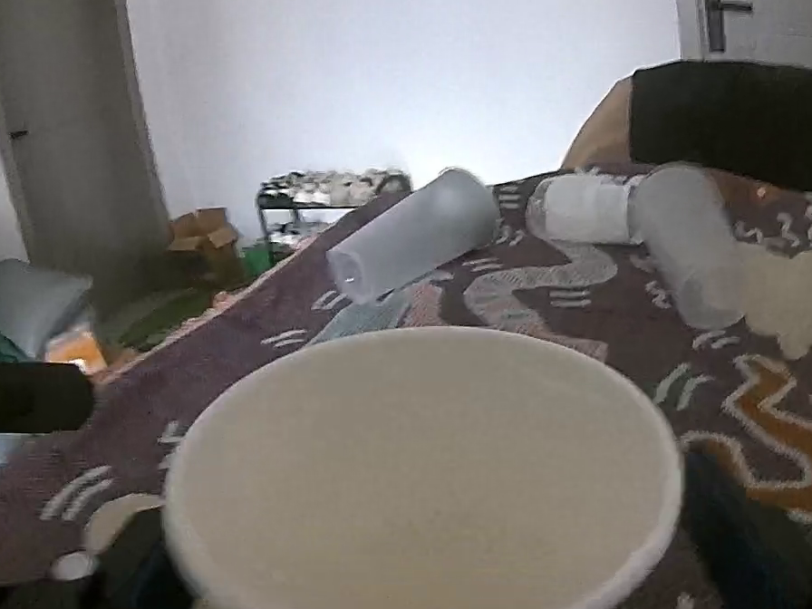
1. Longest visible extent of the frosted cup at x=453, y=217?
0.17 m
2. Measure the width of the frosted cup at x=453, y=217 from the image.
0.07 m
